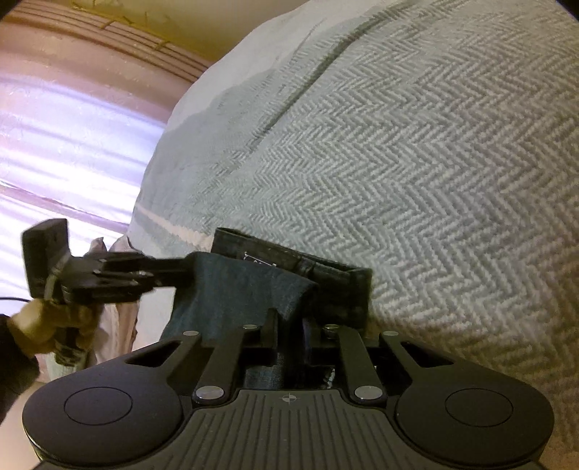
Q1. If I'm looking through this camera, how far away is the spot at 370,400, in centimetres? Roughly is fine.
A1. 5 cm

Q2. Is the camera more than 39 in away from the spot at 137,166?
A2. yes

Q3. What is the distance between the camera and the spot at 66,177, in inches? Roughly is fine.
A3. 47 in

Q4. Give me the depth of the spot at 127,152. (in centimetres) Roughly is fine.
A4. 139 cm

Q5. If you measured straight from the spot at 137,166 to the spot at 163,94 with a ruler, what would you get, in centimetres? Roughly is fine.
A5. 52 cm

